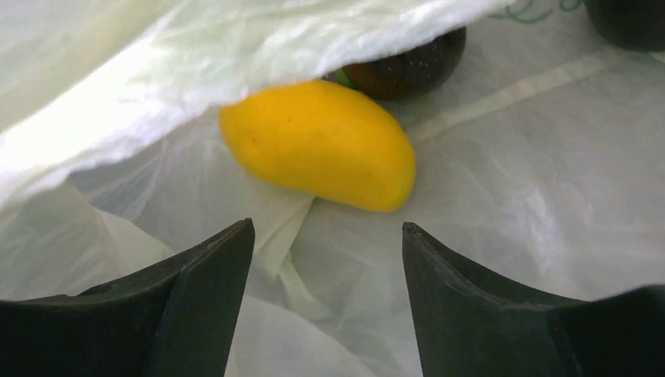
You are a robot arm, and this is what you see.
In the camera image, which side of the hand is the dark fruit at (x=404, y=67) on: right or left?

right

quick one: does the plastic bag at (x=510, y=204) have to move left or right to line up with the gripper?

left

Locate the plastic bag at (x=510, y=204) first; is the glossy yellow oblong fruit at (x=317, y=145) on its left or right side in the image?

left

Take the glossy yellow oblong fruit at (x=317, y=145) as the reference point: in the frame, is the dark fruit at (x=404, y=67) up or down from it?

up

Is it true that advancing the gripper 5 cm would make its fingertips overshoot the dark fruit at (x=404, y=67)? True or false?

false

